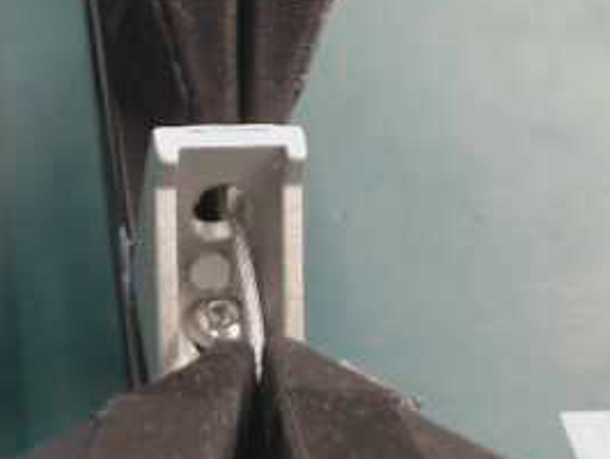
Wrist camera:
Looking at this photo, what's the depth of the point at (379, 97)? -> 11.2 inches
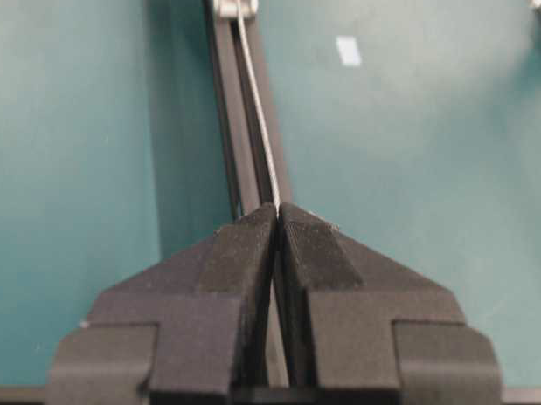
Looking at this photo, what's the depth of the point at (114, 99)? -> 9.8 inches
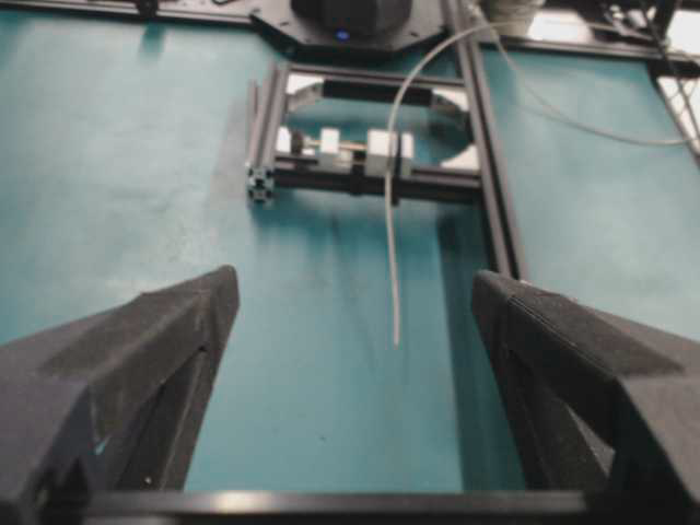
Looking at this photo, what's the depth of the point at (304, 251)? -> 18.9 inches
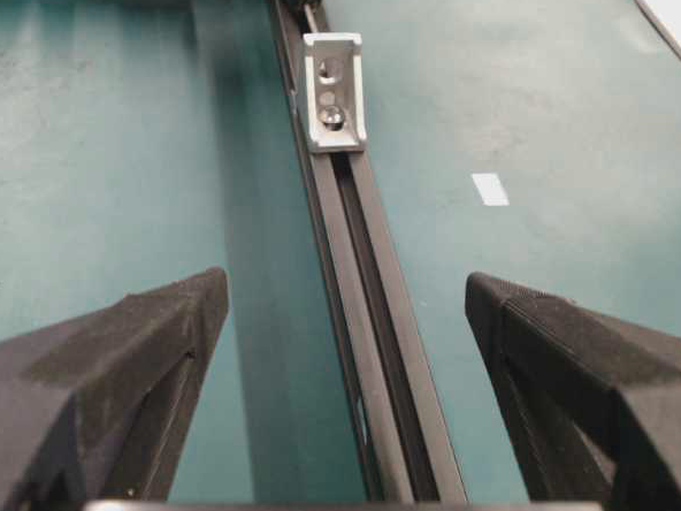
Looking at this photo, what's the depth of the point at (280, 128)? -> 11.8 inches
